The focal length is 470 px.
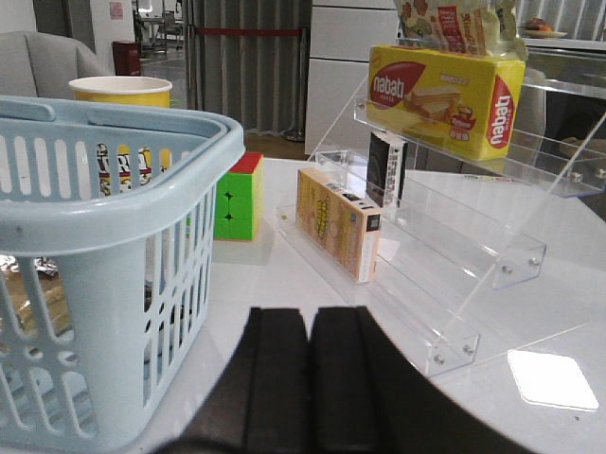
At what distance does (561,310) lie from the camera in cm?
48.4

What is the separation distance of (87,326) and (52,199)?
0.762 ft

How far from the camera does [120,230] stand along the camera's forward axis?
0.685 ft

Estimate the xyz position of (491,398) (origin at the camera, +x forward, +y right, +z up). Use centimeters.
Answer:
(36.5, 14.9, -14.2)

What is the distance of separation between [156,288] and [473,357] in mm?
274

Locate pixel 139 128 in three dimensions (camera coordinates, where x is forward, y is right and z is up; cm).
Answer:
(39.9, -13.7, 7.5)

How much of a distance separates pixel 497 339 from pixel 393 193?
175 millimetres

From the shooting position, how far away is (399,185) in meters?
0.504

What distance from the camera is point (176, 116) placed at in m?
0.392

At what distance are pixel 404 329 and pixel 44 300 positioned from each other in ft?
1.024

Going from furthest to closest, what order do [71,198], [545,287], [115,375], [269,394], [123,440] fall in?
[545,287] > [71,198] > [123,440] > [115,375] > [269,394]

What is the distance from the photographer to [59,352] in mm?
252

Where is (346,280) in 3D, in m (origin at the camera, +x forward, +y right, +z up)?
(0.512, 0.051, -0.071)

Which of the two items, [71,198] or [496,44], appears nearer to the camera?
[71,198]

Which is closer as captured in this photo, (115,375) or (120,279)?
(120,279)

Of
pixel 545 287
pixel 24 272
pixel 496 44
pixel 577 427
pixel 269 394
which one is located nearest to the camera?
pixel 269 394

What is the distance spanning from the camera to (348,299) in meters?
0.479

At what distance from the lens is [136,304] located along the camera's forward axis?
0.840 feet

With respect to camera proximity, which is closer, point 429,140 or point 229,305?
point 229,305

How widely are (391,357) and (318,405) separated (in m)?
0.018

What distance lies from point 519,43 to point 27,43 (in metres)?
1.451

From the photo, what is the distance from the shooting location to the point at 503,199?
78.8 centimetres

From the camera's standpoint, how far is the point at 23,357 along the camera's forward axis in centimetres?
25.7
